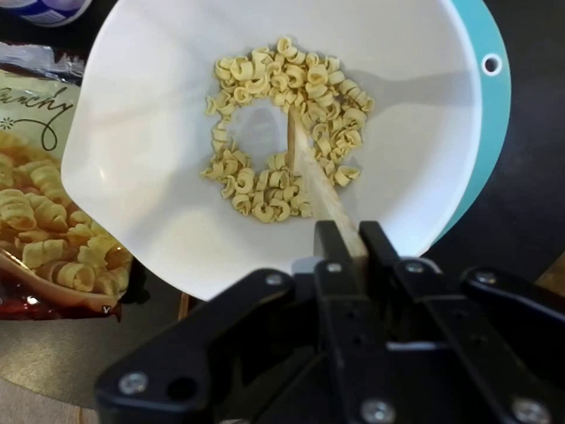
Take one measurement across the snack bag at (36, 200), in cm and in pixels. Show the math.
Actual span: about 26.2 cm
Endpoints: (12, 318), (61, 81)
Span in the image = sqrt((61 - 12)^2 + (318 - 81)^2) = 242 px
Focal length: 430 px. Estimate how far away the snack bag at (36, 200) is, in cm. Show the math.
Depth = focal length * actual span / span in the image = 430 * 26.2 / 242 = 46.6 cm
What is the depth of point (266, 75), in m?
0.429
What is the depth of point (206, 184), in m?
0.443
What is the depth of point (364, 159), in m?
0.443
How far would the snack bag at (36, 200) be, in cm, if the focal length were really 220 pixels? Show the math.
Depth = focal length * actual span / span in the image = 220 * 26.2 / 242 = 23.8 cm
